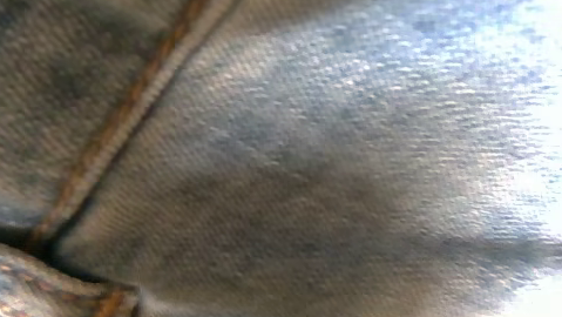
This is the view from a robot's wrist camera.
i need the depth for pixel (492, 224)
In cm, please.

approx. 7.2 cm

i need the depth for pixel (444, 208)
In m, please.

approx. 0.071 m

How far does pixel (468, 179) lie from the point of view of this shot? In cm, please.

approx. 6.9 cm

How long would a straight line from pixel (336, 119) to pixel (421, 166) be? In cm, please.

approx. 1.8 cm

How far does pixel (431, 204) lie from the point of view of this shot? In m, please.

approx. 0.071 m

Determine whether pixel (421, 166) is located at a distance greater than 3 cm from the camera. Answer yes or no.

yes

